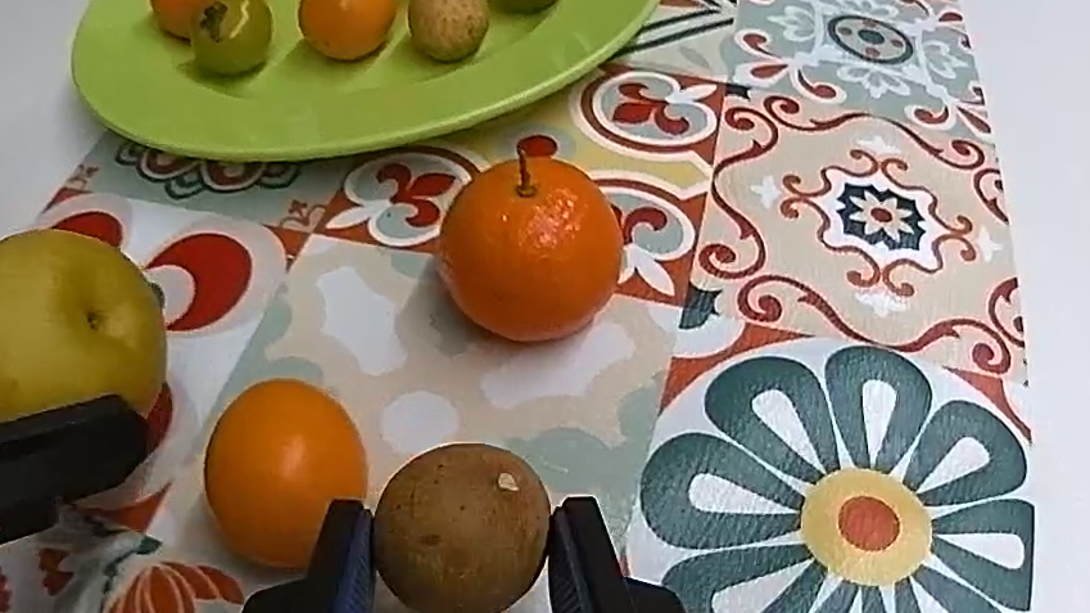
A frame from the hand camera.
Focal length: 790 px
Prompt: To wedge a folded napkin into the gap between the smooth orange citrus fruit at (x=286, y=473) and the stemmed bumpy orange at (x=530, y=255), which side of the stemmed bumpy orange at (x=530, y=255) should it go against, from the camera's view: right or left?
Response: Left

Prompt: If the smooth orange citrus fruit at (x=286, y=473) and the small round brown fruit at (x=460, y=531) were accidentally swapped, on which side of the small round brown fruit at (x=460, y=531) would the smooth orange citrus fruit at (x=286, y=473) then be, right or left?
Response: Right

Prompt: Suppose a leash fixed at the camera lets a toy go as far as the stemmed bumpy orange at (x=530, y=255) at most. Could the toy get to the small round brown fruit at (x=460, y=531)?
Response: Yes

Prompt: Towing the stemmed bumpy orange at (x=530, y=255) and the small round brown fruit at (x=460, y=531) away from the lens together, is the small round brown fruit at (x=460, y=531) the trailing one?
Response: Yes

